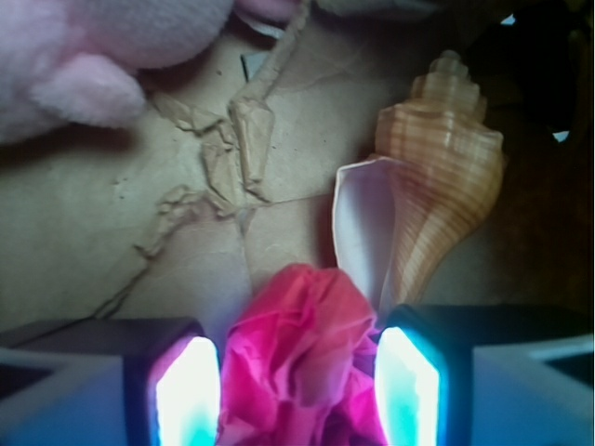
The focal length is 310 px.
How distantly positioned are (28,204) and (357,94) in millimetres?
92

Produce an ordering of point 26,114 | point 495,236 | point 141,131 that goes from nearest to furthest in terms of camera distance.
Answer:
point 26,114 → point 141,131 → point 495,236

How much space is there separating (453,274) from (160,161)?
97 mm

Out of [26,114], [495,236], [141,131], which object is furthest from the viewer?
[495,236]

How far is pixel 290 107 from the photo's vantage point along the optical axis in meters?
0.086

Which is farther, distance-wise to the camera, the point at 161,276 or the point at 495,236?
the point at 495,236

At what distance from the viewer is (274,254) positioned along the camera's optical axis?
8.4cm

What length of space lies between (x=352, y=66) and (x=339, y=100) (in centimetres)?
1.1

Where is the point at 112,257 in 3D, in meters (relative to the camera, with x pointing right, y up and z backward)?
(-0.040, -0.007, -0.070)

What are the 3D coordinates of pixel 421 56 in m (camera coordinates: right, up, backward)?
(0.046, 0.056, -0.097)

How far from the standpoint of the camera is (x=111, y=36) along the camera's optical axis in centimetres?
5.1

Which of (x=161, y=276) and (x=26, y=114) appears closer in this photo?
(x=26, y=114)

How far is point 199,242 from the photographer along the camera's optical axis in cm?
7.7

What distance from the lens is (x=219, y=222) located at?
7.9 centimetres

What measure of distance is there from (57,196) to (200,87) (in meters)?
0.043

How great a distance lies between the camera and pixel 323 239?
0.090 m

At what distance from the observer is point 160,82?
7.5 centimetres

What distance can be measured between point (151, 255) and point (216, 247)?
0.016m

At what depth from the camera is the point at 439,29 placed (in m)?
0.096

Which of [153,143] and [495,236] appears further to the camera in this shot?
[495,236]

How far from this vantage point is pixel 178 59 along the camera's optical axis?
62 mm

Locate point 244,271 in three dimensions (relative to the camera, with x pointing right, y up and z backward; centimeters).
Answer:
(-1.0, -1.2, -8.1)

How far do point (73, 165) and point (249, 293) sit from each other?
5.2 centimetres
